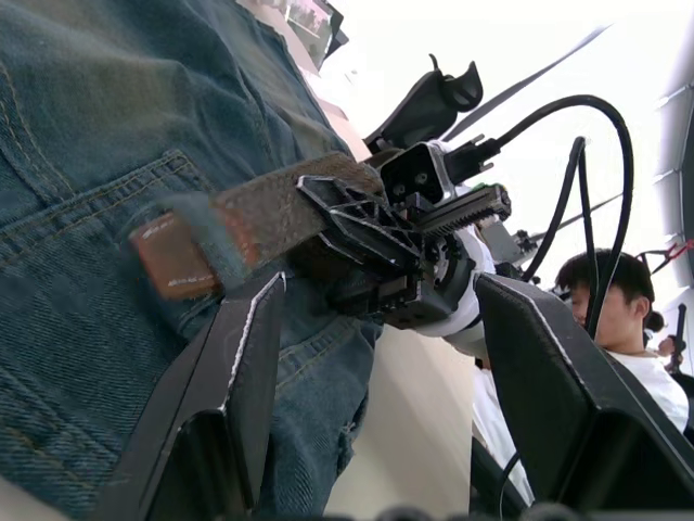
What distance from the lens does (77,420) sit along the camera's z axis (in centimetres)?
10.9

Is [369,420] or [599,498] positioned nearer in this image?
[599,498]

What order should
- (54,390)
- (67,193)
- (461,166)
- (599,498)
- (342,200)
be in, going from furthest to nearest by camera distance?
(461,166) → (342,200) → (67,193) → (54,390) → (599,498)

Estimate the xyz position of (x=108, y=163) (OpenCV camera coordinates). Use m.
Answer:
(-0.098, -0.040, 0.174)

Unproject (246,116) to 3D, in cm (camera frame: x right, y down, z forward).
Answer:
(-7.3, -10.4, 30.9)

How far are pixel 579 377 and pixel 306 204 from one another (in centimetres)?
14.2

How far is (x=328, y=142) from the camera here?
48.2 cm

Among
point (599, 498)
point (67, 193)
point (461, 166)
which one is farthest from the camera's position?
point (461, 166)

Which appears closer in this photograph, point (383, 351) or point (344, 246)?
point (344, 246)

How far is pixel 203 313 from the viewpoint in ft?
0.50

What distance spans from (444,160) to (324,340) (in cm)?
13.3

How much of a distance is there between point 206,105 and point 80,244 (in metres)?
0.16

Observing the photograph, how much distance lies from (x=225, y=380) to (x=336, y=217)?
5.24 inches

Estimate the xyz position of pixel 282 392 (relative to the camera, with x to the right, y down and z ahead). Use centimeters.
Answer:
(-2.6, 5.2, 16.9)

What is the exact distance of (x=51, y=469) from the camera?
10.1cm

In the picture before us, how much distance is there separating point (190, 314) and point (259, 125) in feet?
0.70

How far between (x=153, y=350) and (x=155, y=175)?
9.2 centimetres

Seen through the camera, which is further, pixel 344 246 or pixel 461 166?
pixel 461 166

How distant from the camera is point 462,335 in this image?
10.32 inches

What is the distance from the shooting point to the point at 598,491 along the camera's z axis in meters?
0.06

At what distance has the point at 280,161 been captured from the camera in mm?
338

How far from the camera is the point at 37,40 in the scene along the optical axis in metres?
0.18

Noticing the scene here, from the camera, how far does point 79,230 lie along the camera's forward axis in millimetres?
143
